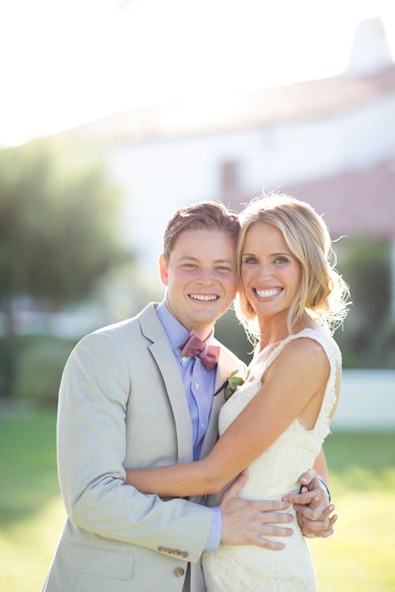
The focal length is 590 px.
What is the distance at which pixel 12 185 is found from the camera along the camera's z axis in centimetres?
1418

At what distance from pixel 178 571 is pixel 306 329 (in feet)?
4.04

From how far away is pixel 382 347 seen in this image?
14820mm

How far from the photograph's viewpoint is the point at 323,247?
3.10 m

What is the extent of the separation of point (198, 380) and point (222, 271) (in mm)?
585

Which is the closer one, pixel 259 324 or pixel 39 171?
pixel 259 324

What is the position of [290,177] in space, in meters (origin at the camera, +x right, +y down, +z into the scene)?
(3.88, -4.97, 24.69)

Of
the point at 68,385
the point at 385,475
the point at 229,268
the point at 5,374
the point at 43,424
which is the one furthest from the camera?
the point at 5,374

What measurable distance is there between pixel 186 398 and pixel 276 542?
0.76 metres

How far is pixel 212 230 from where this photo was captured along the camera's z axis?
3.02 metres

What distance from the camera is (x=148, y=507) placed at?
2.44 m

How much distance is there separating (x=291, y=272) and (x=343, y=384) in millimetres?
8838

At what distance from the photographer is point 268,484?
2.80 m

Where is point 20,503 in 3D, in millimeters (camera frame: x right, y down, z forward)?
(-2187, 2569, 7320)

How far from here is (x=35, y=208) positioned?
47.2ft

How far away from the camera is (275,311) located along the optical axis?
121 inches

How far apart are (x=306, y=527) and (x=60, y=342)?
1155 centimetres

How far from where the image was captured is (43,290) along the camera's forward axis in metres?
14.8

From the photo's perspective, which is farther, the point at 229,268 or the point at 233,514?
the point at 229,268

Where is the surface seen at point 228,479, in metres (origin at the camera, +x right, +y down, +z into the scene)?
(0.14, 0.82, 2.65)

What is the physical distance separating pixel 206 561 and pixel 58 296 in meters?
12.9

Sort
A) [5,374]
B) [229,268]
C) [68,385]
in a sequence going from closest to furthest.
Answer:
[68,385], [229,268], [5,374]
